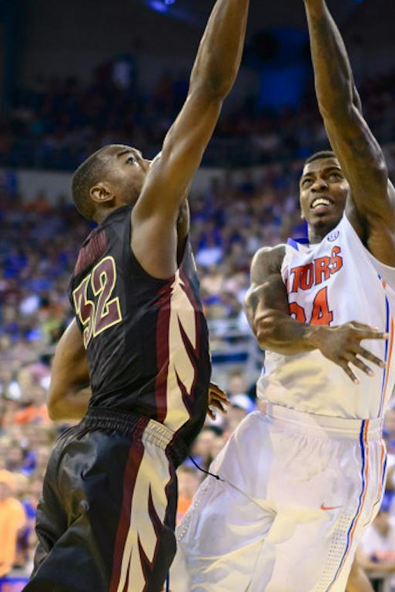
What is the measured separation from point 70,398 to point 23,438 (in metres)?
8.83

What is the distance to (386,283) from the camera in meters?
5.39

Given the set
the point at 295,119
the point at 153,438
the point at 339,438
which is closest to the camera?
the point at 153,438

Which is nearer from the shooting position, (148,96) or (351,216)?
(351,216)

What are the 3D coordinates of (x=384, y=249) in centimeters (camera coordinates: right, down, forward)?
(73, -18, 539)

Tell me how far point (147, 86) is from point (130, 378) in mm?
26319

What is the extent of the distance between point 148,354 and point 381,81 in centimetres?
2337

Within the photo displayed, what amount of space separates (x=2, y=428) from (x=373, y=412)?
1020 cm

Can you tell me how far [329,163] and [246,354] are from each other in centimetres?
1278

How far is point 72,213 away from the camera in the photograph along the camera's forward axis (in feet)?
87.2

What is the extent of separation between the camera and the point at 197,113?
4551 millimetres

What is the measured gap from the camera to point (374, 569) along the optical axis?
985 cm

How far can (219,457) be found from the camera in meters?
5.56

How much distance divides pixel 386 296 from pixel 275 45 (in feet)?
77.7

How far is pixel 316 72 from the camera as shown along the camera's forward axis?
5312mm

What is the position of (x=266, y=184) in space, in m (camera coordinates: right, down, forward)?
(1.27, -2.05, 25.19)

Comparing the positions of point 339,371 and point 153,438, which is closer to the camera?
point 153,438

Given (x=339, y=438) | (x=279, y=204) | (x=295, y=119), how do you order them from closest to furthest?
(x=339, y=438) < (x=279, y=204) < (x=295, y=119)

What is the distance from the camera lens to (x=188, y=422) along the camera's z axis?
15.4 feet

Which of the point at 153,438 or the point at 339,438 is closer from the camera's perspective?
the point at 153,438

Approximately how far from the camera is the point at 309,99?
28005mm

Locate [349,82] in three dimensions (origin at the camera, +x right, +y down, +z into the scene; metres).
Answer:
(0.59, -0.83, 5.35)

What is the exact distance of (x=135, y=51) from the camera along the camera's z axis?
30905mm
